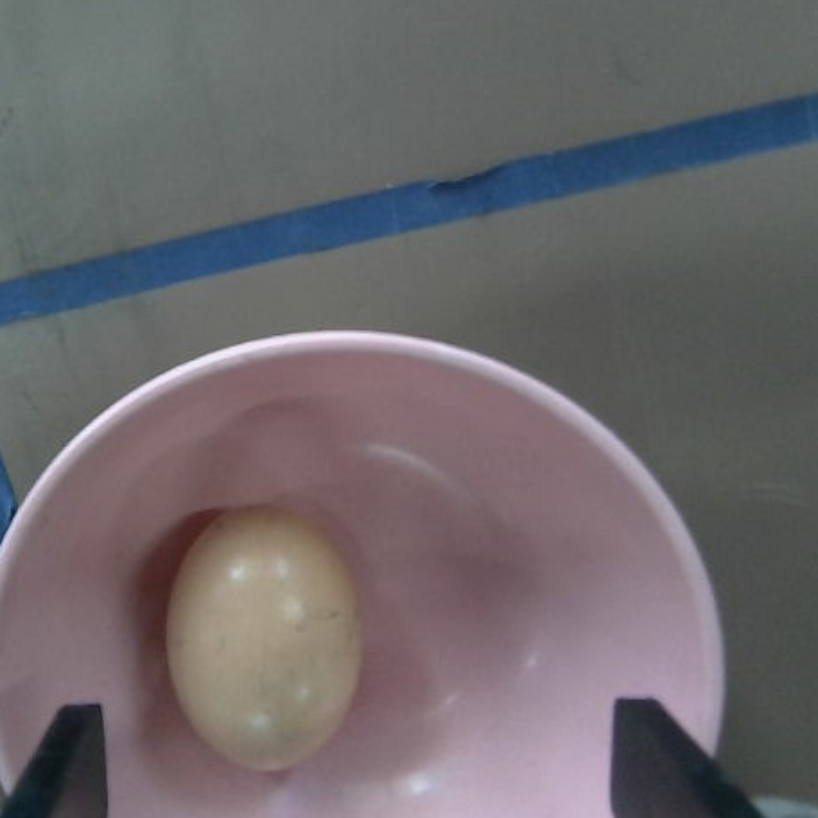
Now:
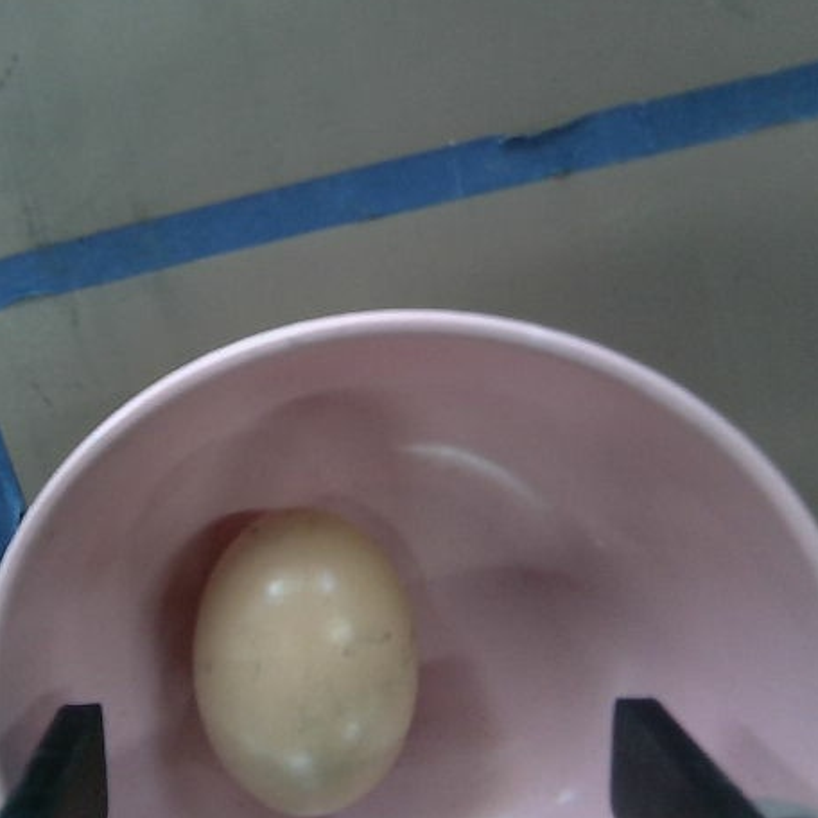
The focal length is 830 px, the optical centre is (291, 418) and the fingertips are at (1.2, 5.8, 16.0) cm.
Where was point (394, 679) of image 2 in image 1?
[340, 650]
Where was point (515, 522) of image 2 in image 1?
[447, 514]
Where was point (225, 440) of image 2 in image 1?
[192, 443]
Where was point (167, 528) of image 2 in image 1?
[143, 522]
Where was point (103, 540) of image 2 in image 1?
[88, 530]
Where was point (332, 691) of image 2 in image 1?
[287, 661]
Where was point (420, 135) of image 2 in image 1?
[362, 179]
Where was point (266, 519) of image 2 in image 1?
[229, 513]
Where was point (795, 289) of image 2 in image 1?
[682, 312]
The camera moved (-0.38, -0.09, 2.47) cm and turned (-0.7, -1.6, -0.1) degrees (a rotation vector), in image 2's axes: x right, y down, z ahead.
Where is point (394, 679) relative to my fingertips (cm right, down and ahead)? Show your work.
Same point in image 1: (340, 650)
Lens distortion: small
Corrected for the turn = (340, 650) rotated by (0.7, 1.6, 0.1) degrees = (363, 640)
Shift in y = 640 - 679 = -39 px
Pixels from centre = 640 - 418 = 222 px
Depth = (focal length * move down - pixels from centre * move ahead) / shift = (830 * (-0.09) - 222 * 2.47) / (-39) = (-74.7 - 548.34) / (-39) = -623.04 / (-39) = 16.0 cm
Right of the camera = (x - centre x) * depth / focal length = (394 - 291) * 16.0 / 830 = 2.0 cm
Down from the camera = (y - centre y) * depth / focal length = (679 - 418) * 16.0 / 830 = 5.0 cm
From the fingertips = (right, down, depth) - fingertips = (2.0, 5.0, 16.0) - (1.2, 5.8, 16.0) = (0.8, -0.8, 0.0) cm
Would closing now pinch that exact spot? yes
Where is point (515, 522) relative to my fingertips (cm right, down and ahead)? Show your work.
Same point in image 1: (447, 514)
Lens distortion: small
Corrected for the turn = (447, 514) rotated by (0.7, 1.6, 0.1) degrees = (471, 505)
Shift in x = 471 - 515 = -44 px
Pixels from centre = 471 - 291 = 180 px
Depth = (focal length * move right - pixels from centre * move ahead) / shift = (830 * (-0.38) - 180 * 2.47) / (-44) = (-315.4 - 444.6) / (-44) = -760 / (-44) = 17.3 cm
Right of the camera = (x - centre x) * depth / focal length = (515 - 291) * 17.3 / 830 = 4.7 cm
Down from the camera = (y - centre y) * depth / focal length = (522 - 418) * 17.3 / 830 = 2.2 cm
From the fingertips = (right, down, depth) - fingertips = (4.7, 2.2, 17.3) - (1.2, 5.8, 16.0) = (3.5, -3.6, 1.3) cm
Would closing now pinch that exact spot? no
